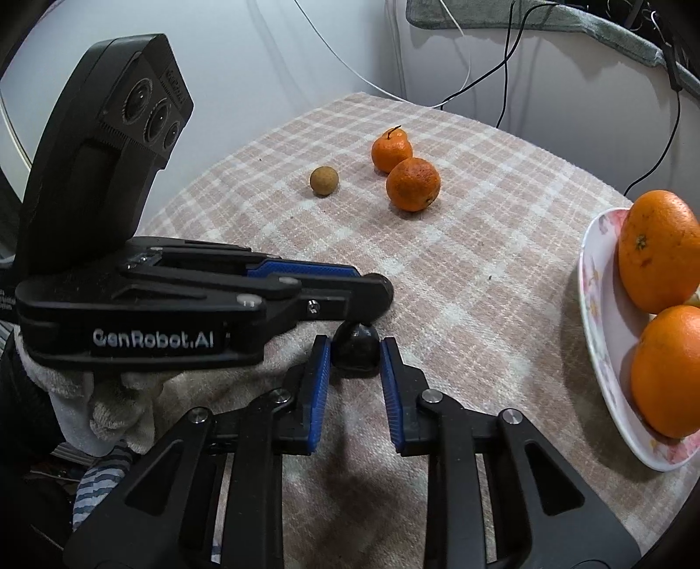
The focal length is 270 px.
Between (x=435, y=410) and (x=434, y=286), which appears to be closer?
(x=435, y=410)

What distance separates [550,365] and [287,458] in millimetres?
143

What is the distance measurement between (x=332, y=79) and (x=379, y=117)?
0.491 ft

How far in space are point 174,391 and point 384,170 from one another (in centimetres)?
23.7

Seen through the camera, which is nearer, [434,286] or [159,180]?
[434,286]

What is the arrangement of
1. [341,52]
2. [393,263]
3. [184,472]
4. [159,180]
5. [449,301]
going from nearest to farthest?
[184,472] → [449,301] → [393,263] → [159,180] → [341,52]

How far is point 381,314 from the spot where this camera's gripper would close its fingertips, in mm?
23

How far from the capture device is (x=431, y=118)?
28.0cm

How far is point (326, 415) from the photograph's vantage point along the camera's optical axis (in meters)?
0.119

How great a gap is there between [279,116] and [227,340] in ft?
1.283

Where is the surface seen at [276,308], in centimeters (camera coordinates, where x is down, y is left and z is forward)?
(1.0, 2.3, 7.8)

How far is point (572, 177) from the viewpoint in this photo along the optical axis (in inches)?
7.33

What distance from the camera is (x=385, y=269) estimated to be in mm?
165

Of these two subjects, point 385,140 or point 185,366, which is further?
point 385,140

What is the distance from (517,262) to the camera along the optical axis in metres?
0.150

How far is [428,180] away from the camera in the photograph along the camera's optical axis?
168mm

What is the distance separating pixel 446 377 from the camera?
0.119 metres

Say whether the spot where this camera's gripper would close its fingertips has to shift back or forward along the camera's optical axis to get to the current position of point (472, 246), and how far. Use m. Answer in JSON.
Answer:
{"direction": "forward", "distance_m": 0.035}

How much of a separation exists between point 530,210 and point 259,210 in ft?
0.743

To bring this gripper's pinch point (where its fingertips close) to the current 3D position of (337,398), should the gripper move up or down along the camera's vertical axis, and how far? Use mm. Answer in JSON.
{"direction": "down", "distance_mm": 23}

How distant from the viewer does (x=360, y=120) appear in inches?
12.14

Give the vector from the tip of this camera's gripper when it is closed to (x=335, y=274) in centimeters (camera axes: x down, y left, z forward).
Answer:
(-3.8, 1.0, 0.6)

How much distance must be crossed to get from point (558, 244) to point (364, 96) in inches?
14.44

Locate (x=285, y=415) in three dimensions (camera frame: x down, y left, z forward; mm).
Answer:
(42, 20, 72)

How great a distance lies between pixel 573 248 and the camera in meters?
0.144

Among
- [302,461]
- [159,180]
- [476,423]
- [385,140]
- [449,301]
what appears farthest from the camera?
[159,180]

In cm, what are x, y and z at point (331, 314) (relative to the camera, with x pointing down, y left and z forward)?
(1.5, 0.8, 10.2)
